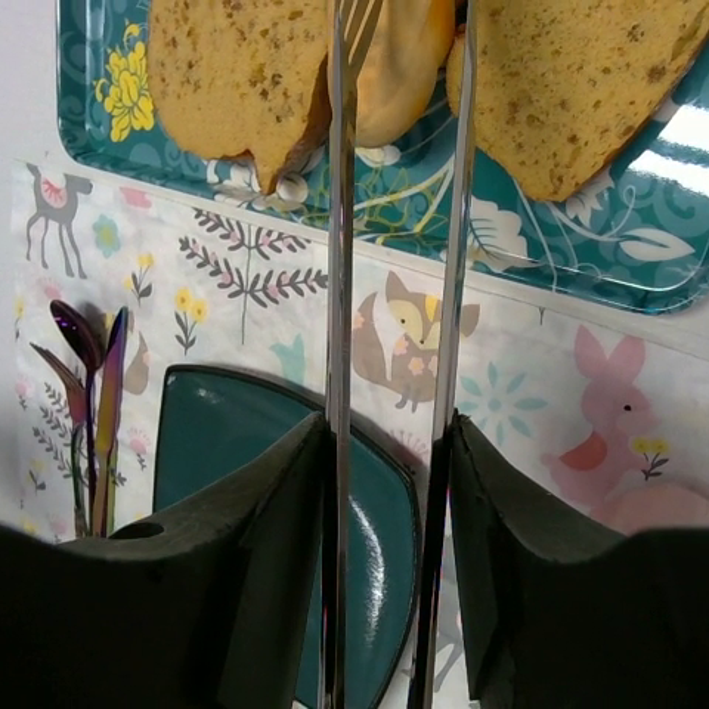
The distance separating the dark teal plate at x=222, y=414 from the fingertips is 197 millimeters.
